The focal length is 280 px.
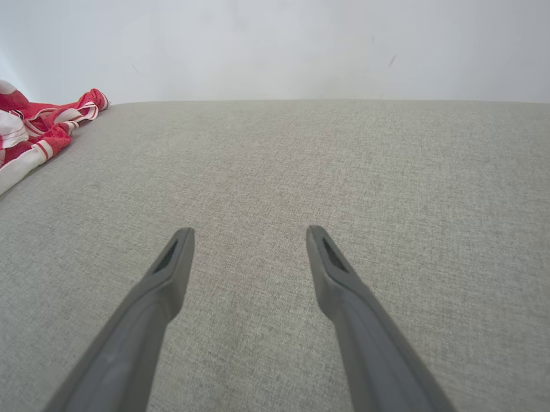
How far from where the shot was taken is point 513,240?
148 mm

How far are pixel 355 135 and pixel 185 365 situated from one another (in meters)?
0.221

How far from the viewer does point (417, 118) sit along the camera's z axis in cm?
26.6

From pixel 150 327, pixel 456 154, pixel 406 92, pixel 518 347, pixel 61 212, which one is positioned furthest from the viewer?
pixel 406 92

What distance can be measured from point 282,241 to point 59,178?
268 mm

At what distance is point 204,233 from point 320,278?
4.60 inches

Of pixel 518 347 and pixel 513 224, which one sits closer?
pixel 518 347

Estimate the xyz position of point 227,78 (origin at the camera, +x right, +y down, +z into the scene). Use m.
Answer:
(-0.101, -0.269, 0.607)

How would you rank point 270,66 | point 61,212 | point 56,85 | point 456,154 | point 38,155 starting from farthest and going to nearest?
point 56,85 > point 270,66 > point 38,155 > point 61,212 > point 456,154

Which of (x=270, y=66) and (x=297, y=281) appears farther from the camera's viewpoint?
(x=270, y=66)

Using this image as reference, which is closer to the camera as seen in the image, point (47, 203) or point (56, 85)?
point (47, 203)

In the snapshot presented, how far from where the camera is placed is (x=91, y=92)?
48.9 centimetres

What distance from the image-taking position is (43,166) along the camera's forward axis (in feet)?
1.057

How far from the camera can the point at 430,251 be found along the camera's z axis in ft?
0.497

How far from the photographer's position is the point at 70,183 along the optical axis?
0.271 metres

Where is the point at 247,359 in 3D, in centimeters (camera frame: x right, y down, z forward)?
(-1.3, 7.2, 12.5)

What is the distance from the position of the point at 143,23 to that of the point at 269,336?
71.3cm

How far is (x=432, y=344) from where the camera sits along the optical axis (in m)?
0.118

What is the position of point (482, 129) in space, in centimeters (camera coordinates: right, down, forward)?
(16.7, -6.1, 23.5)

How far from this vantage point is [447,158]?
209 mm

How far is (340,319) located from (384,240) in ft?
0.313

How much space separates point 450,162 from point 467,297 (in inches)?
4.34

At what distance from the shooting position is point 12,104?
0.356 m
